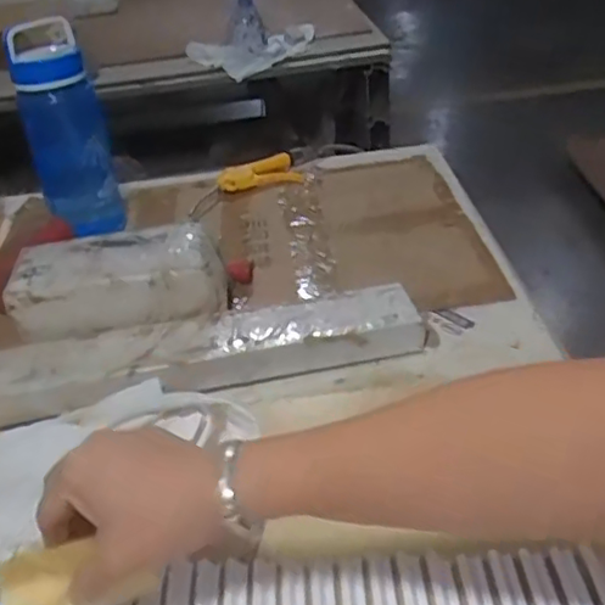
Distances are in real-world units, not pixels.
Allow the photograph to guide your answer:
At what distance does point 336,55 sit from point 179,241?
0.971m

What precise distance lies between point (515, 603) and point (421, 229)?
0.555 m

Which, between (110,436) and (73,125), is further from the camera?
(73,125)

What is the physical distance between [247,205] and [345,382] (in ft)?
1.336

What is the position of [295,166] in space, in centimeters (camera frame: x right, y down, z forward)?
(-1.1, -21.3, 111.2)

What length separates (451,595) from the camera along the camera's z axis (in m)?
0.421

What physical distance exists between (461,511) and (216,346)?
1.256 ft

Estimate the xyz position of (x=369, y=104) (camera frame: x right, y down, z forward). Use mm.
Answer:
(154, -455, 1632)

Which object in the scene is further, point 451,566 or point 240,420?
point 240,420

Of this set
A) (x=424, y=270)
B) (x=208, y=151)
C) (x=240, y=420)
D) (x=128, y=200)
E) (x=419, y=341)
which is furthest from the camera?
(x=208, y=151)

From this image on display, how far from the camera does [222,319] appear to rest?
72.7cm

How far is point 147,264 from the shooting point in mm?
718

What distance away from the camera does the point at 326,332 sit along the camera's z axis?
695 mm

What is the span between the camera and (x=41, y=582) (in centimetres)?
40.0

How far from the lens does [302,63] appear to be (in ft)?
5.121

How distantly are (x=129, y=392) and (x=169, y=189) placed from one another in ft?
1.695

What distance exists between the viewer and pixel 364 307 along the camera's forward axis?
28.73 inches

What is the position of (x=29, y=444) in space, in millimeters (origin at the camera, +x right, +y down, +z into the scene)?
(-225, 117, 589)

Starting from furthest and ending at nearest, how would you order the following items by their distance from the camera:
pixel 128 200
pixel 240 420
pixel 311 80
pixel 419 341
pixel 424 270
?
pixel 311 80 > pixel 128 200 > pixel 424 270 > pixel 419 341 > pixel 240 420

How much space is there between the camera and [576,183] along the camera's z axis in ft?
7.521

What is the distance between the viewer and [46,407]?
674mm

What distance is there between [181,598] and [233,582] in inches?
1.23

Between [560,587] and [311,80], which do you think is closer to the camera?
[560,587]
